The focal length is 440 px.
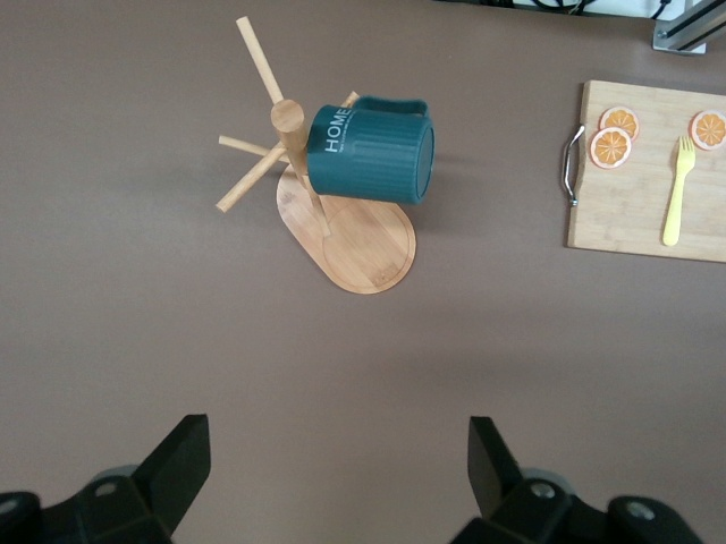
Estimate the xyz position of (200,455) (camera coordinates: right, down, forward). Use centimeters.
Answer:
(-5.5, 5.9, 14.5)

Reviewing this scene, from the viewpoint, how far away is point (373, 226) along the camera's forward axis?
2.004 ft

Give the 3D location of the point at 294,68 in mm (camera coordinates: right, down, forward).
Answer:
(-99, -286, 600)

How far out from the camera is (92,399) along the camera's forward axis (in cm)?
59.9

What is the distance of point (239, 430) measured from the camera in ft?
2.026

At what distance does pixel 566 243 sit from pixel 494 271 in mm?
117

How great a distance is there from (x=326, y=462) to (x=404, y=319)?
0.236 m

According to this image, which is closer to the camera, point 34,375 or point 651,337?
point 34,375

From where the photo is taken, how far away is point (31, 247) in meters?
0.584

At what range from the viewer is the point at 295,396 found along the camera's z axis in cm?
62.1

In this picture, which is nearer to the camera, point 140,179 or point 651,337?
point 140,179

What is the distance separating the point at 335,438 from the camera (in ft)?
2.062

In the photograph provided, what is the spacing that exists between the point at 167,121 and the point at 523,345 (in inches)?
23.23

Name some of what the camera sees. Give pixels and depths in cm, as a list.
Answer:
- cup (374, 153): 34.5 cm

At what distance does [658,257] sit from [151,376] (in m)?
0.756

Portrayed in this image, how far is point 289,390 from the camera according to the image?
0.620 m

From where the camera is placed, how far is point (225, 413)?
0.615m
